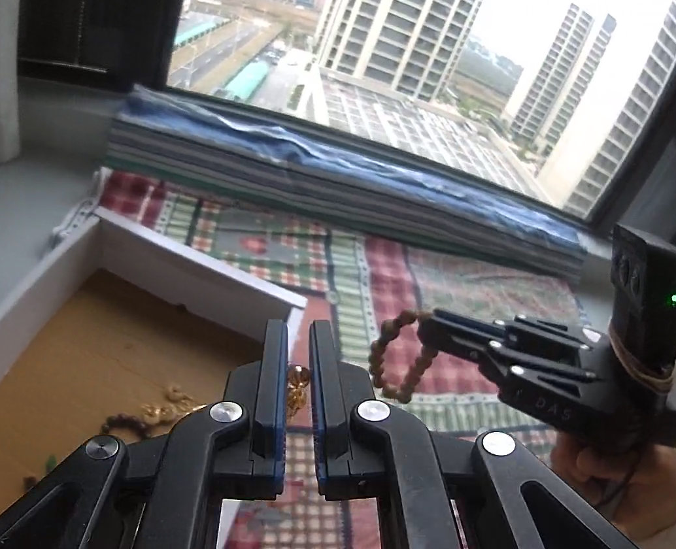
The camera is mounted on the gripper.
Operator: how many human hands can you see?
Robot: there's one hand, at the right edge.
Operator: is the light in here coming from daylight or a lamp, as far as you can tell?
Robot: daylight through the window
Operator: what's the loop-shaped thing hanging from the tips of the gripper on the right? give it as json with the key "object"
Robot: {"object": "beaded bracelet"}
Operator: Could you estimate how far the patchwork quilt at pixel (461, 280) is from the camera? A rough figure will do.
Robot: Approx. 33 inches
Operator: Of the two, the white box at pixel (200, 257) and the spot at (605, 434), which is closest to the camera?
Robot: The spot at (605, 434)
Operator: How far is the spot at (597, 406) from where the picture was taken? A rough figure will do.
Robot: Approx. 6 inches
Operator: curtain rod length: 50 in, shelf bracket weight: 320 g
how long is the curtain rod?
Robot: the curtain rod is 50 in long.
